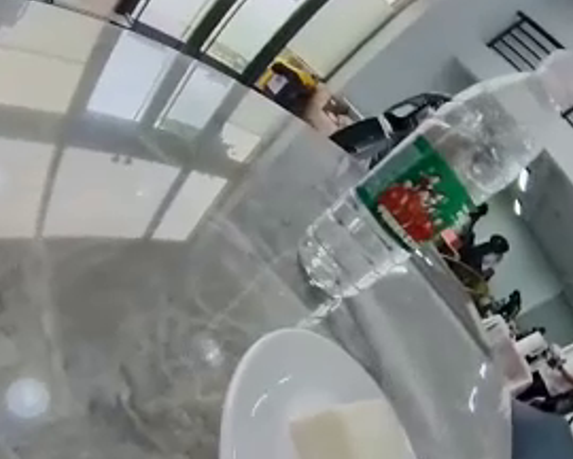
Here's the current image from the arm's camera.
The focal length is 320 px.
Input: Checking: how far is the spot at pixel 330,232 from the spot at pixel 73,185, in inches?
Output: 6.4 inches
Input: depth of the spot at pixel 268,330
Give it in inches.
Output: 6.7 inches
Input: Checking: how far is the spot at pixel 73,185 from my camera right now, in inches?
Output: 6.0 inches
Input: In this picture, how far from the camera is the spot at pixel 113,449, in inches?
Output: 3.1 inches
